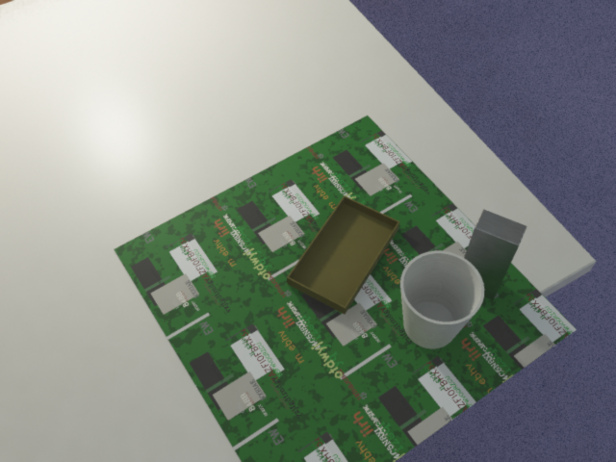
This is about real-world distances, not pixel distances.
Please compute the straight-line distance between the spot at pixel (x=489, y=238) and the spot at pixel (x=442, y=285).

89 millimeters

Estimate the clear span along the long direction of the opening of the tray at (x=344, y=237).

135 millimeters

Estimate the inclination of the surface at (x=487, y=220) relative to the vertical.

90°

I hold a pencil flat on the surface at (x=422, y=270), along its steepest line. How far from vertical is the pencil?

8°

